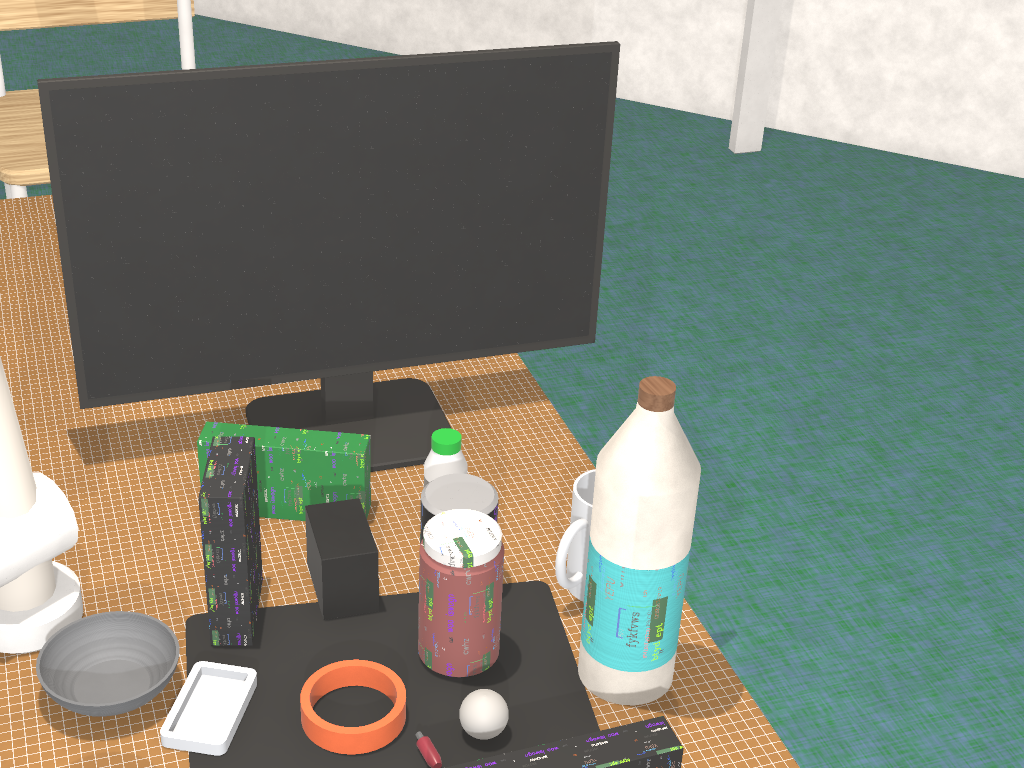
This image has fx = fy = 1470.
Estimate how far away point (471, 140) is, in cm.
152.9
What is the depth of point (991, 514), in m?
2.647
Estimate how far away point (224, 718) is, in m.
1.279
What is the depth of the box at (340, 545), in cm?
143.2
